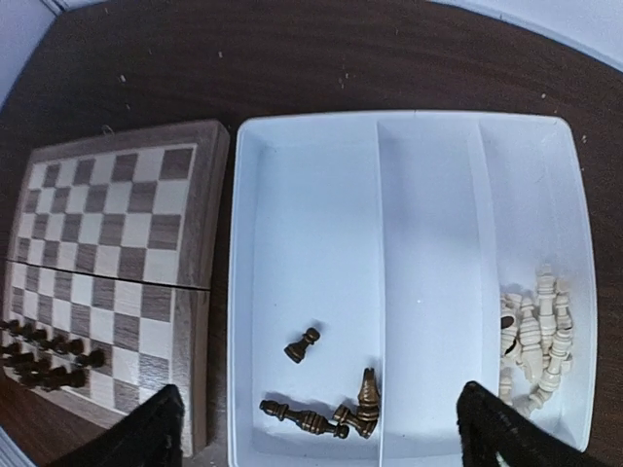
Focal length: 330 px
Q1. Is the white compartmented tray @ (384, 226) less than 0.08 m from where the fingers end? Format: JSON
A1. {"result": false}

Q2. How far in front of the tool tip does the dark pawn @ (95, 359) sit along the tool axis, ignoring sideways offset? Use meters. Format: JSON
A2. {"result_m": 0.103}

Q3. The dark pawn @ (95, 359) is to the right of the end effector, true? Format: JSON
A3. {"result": false}

